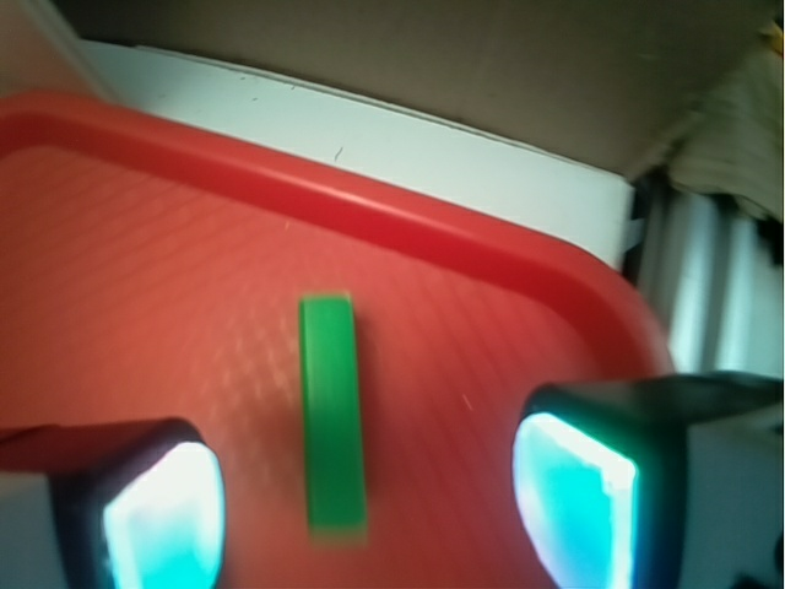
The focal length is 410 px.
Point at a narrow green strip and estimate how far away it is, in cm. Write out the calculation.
Pixel: (334, 412)
Opposite edges: (324, 296), (338, 537)
Size in pixels = sqrt((338 - 324)^2 + (537 - 296)^2) = 241 px
Actual size ≈ 6.1 cm
Distance = focal length * actual size / size in pixels = 410 * 6.1 / 241 = 10.4 cm
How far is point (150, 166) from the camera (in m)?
0.143
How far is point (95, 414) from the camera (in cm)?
12.8
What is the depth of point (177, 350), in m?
0.133
